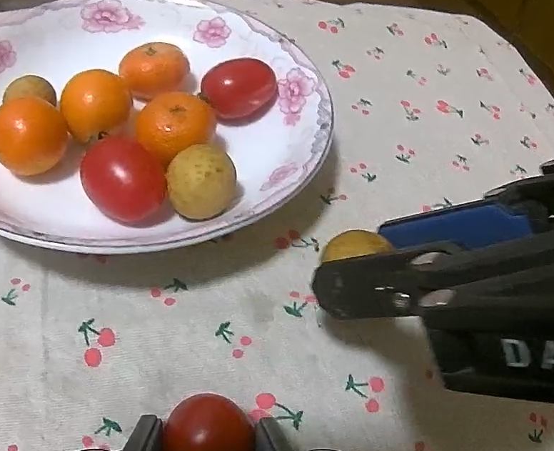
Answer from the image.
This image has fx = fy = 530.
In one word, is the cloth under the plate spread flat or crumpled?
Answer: Flat
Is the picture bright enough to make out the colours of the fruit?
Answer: Yes, it's well lit
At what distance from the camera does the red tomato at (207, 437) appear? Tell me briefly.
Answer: It's 5.4 inches away.
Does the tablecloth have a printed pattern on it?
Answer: Yes, it is printed with small red cherries and green leaves.
